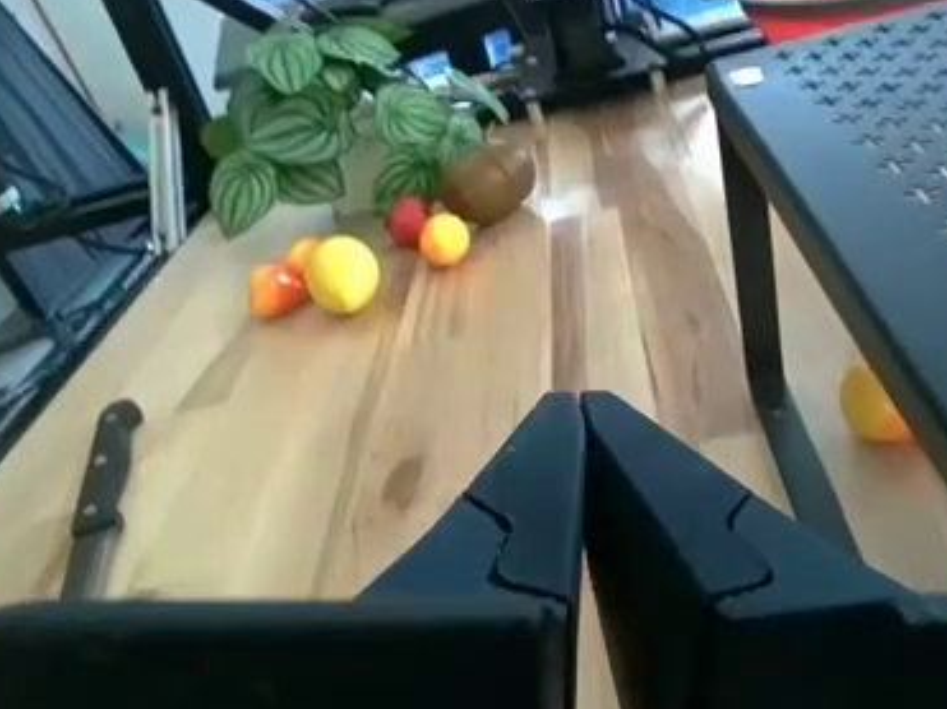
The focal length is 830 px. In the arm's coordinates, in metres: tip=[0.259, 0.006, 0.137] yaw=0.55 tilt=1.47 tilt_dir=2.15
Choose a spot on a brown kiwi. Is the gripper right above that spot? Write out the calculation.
Brown kiwi: pixel (486, 184)
Where the gripper would land: (618, 510)
Gap right in the image ≈ -0.061 m
Gap up in the image ≈ 0.428 m
Image right, in the arm's axes = (cos(yaw), sin(yaw)) = (cos(0.55), sin(0.55)) = (0.853, 0.523)
Image up, in the arm's axes = (-sin(yaw), cos(yaw)) = (-0.523, 0.853)
Move = gap right × image right + gap up × image up = -0.061 × (0.853, 0.523) + 0.428 × (-0.523, 0.853) = (-0.276, 0.333) m
New position = tip + move = (0.259, 0.006) + (-0.276, 0.333) = (-0.017, 0.339) m
Length of the move = √((-0.276)² + 0.333²) = 0.433 m
Lined up (within 0.02 m)? 0.433 ≥ 0.02, so no
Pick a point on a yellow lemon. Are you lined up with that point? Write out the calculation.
Yellow lemon: pixel (345, 269)
Where the gripper would land: (618, 510)
Gap right in the image ≈ -0.145 m
Gap up in the image ≈ 0.347 m
Image right, in the arm's axes = (cos(yaw), sin(yaw)) = (cos(0.55), sin(0.55)) = (0.853, 0.523)
Image up, in the arm's axes = (-sin(yaw), cos(yaw)) = (-0.523, 0.853)
Move = gap right × image right + gap up × image up = -0.145 × (0.853, 0.523) + 0.347 × (-0.523, 0.853) = (-0.305, 0.220) m
New position = tip + move = (0.259, 0.006) + (-0.305, 0.220) = (-0.046, 0.226) m
Length of the move = √((-0.305)² + 0.220²) = 0.376 m
Lined up (within 0.02 m)? 0.376 ≥ 0.02, so no
